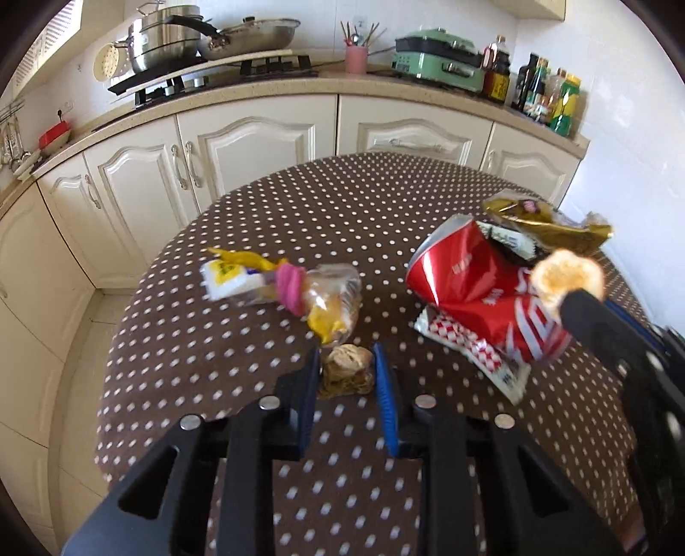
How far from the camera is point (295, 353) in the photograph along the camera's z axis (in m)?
0.141

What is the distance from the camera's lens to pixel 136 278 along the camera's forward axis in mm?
887

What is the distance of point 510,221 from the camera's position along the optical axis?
195 millimetres

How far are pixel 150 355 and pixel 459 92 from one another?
0.872 meters

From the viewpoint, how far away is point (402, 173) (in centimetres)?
29.5

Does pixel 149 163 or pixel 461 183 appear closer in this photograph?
pixel 461 183

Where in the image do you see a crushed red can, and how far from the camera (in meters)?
(471, 286), 0.129 meters

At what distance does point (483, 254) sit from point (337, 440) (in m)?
0.131

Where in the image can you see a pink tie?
[290,288]

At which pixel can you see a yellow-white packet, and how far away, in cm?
(231, 273), 13.6 cm

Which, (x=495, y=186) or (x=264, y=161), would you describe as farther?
(x=264, y=161)

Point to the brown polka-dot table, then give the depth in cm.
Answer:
[299,205], 23.5 cm

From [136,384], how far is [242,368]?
0.074 meters

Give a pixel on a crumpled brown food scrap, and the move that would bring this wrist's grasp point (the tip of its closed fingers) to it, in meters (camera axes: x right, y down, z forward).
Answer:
(346, 368), offset (0.001, 0.002, -0.018)

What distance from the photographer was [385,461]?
0.105 meters

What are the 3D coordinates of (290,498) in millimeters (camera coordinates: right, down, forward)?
(-25, 97, 90)

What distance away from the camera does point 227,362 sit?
0.133m

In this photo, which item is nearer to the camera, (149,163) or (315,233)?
(315,233)

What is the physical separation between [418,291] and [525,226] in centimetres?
14.0

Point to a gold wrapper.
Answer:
[544,223]

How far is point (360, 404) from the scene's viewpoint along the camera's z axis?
124mm

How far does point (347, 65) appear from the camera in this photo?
70.5 cm

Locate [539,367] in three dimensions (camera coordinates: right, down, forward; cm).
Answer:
(13.2, 5.5, 13.7)
